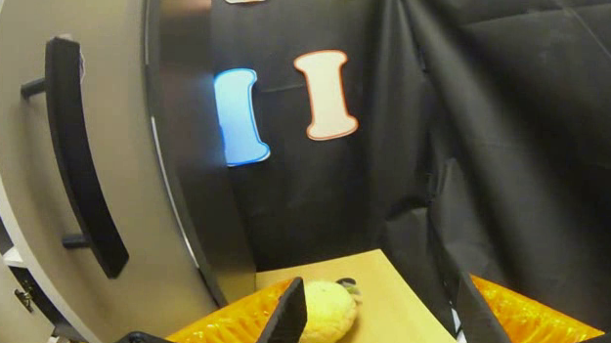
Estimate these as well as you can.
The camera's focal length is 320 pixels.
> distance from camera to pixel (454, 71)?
Its depth is about 752 millimetres.
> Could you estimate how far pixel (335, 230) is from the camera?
Approximately 1016 millimetres.
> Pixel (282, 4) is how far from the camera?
Close to 842 millimetres.
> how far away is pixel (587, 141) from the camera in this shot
The camera is 407 millimetres from pixel (587, 141).
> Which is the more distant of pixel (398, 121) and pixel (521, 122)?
The farther one is pixel (398, 121).
